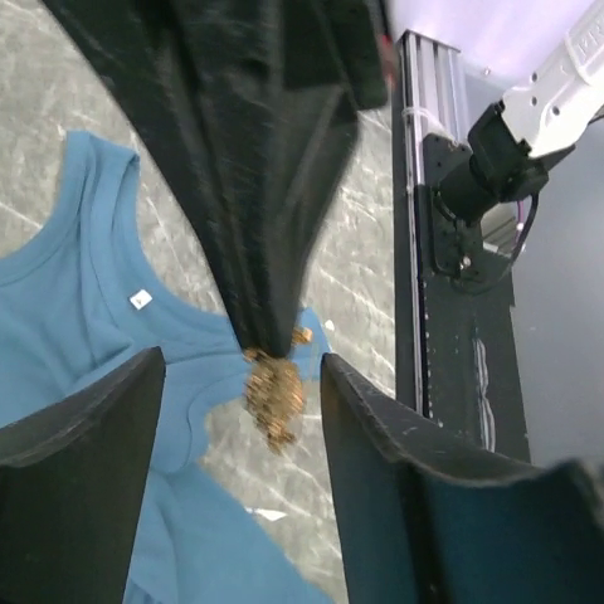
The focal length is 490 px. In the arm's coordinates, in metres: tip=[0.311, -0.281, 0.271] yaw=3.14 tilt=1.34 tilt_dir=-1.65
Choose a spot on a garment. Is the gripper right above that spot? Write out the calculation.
Garment: at (19, 330)
Spot straight below the gripper: (240, 363)
Error right in the image ≈ -0.104 m
Error up in the image ≈ 0.089 m
Image right, in the arm's axes = (cos(yaw), sin(yaw)) = (cos(3.14), sin(3.14)) = (-1.000, 0.002)
Image up, in the arm's axes = (-sin(yaw), cos(yaw)) = (-0.002, -1.000)
Move = error right × image right + error up × image up = -0.104 × (-1.000, 0.002) + 0.089 × (-0.002, -1.000) = (0.104, -0.089) m
Target = tip + move = (0.311, -0.281) + (0.104, -0.089) = (0.415, -0.370) m
Length of the move = √(0.104² + (-0.089)²) = 0.137 m
Lined up (within 0.02 m)? 0.137 ≥ 0.02, so no
